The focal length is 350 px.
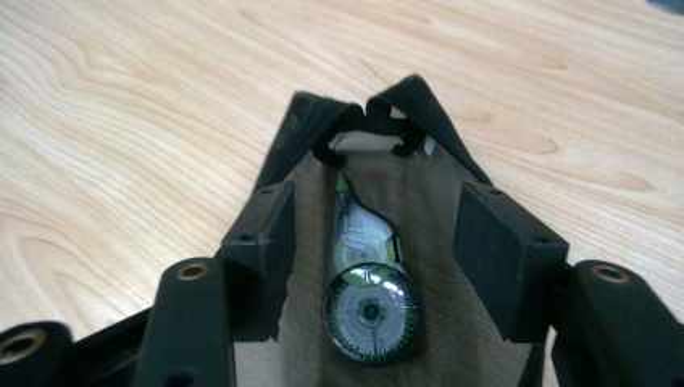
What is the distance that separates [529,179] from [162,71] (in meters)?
0.268

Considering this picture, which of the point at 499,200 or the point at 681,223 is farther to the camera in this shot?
the point at 681,223

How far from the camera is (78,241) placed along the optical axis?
213 millimetres

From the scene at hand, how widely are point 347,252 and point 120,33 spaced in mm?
277

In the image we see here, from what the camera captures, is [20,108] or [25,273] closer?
[25,273]

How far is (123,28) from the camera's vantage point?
0.966ft

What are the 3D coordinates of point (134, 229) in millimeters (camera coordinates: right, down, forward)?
(-126, 22, 212)

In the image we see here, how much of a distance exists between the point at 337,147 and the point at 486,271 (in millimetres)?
146

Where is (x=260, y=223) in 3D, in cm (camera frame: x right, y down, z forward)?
(-1.8, 0.7, 8.0)

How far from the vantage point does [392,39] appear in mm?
257

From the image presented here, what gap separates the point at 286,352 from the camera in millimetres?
175

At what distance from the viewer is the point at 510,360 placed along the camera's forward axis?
164mm

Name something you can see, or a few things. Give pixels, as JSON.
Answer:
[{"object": "pouch", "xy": [436, 110]}]

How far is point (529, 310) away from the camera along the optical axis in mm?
75

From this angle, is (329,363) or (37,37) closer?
(329,363)

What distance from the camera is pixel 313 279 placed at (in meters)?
0.189

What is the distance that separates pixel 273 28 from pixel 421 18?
0.115m

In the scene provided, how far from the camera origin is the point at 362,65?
0.249 meters
